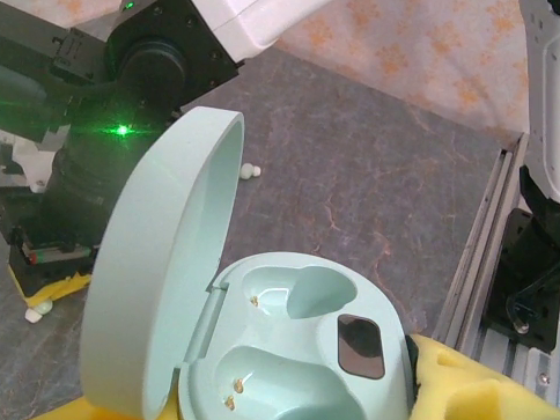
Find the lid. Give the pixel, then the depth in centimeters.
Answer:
(155, 274), 5.5 centimeters

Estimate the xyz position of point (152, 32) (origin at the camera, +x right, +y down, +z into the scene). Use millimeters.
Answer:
(-67, -93, 238)

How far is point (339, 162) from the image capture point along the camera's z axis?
1.975 feet

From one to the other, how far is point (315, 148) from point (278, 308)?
0.53 metres

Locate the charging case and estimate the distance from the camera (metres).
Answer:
[293, 390], 0.077 metres

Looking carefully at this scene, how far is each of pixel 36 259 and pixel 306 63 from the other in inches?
23.56

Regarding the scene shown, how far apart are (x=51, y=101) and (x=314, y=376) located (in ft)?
0.85

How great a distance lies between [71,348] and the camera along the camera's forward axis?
0.37 metres

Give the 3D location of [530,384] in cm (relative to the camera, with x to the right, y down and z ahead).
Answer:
(22.8, 15.9, 41.0)

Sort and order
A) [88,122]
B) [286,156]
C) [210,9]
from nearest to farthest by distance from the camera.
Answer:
[210,9] < [88,122] < [286,156]

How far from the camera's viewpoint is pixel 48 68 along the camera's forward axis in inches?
10.26

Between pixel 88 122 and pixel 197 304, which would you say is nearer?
pixel 197 304

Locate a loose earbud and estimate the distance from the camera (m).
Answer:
[252, 169], 0.548 m

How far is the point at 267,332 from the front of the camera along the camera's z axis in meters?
0.08

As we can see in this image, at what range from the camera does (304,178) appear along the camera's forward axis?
22.36 inches

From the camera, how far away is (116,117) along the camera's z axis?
0.895ft

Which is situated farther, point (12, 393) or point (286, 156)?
point (286, 156)

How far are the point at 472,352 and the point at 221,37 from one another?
0.36m

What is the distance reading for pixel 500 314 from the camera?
453mm

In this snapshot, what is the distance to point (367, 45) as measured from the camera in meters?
0.78
